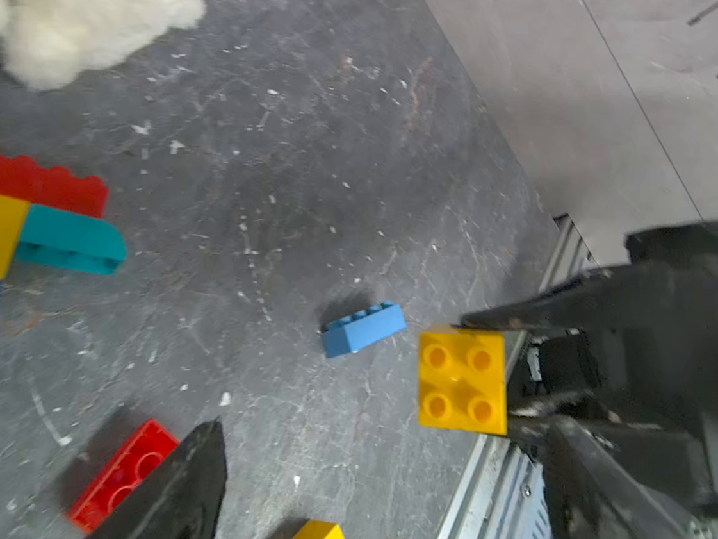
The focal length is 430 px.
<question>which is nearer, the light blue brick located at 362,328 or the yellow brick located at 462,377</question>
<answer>The yellow brick</answer>
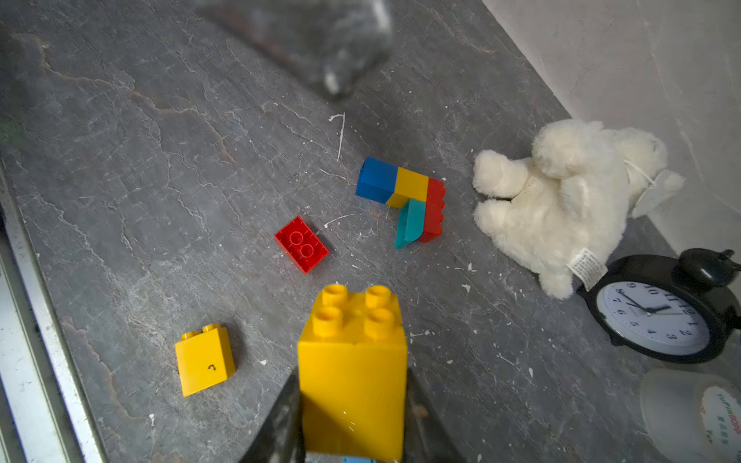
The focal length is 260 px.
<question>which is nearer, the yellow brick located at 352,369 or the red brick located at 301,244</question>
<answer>The yellow brick</answer>
